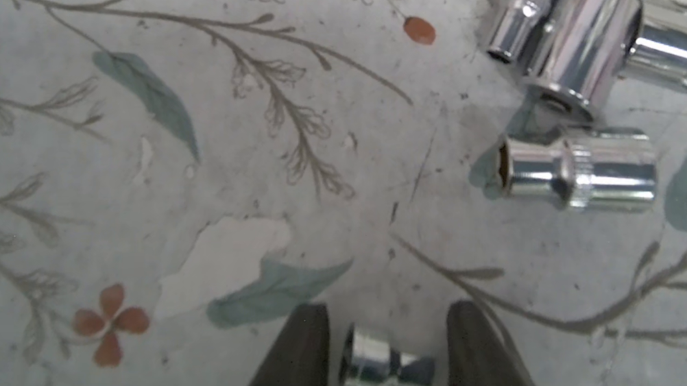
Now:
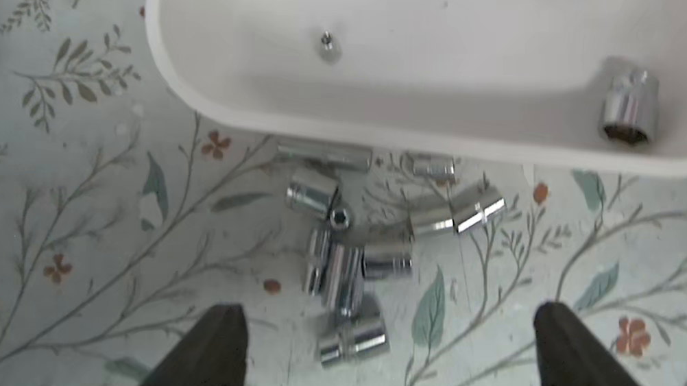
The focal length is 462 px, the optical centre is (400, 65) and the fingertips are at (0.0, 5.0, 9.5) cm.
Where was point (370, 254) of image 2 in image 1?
[655, 17]
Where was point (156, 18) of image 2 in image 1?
out of view
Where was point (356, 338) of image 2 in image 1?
[592, 163]
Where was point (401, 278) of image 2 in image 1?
[683, 90]
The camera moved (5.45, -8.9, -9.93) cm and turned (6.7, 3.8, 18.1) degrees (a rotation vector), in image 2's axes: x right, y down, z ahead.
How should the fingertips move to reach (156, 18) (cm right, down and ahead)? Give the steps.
Same point in image 1: out of view, so can't triangulate
Estimated depth ≈ 17.6 cm
Right of the camera = (x - centre x) × depth / focal length = (156 - 400) × 17.6 / 462 = -9.3 cm
Down from the camera = (y - centre y) × depth / focal length = (18 - 65) × 17.6 / 462 = -1.8 cm
From the fingertips = (right, down, depth) - fingertips = (-9.3, -1.8, 17.6) - (0.0, 5.0, 9.5) = (-9.3, -6.8, 8.1) cm
Would the fingertips close on that exact spot? no
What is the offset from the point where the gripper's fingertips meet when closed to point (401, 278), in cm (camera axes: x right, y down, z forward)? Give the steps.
Same point in image 1: (683, 90)
Lens distortion: small
Corrected for the turn = (683, 90) rotated by (-6.7, -3.8, -18.1) degrees = (646, 60)
Shift in x = 646 - 401 = 245 px
Pixels from centre = 646 - 400 = 246 px
Depth = (focal length × move right - pixels from centre × move ahead) / shift = (462 × 5.45 - 246 × (-9.93)) / 245 = (2517.9 - (-2442.78)) / 245 = 4960.68 / 245 = 20.2 cm
Right of the camera ≈ 0.1 cm
Down from the camera ≈ 8.7 cm
From the fingertips = (right, down, depth) - fingertips = (0.1, 8.7, 20.2) - (0.0, 5.0, 9.5) = (0.1, 3.7, 10.7) cm
Would the fingertips close on that exact spot? no
